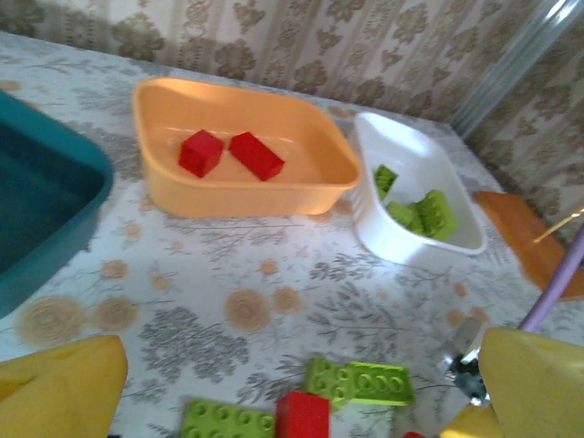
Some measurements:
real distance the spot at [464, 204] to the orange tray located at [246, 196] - 30.8 cm
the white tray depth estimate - 39.7 cm
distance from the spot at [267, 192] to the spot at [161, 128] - 16.3 cm
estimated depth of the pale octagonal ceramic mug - not found
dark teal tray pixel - [46, 210]
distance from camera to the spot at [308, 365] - 30.5 cm
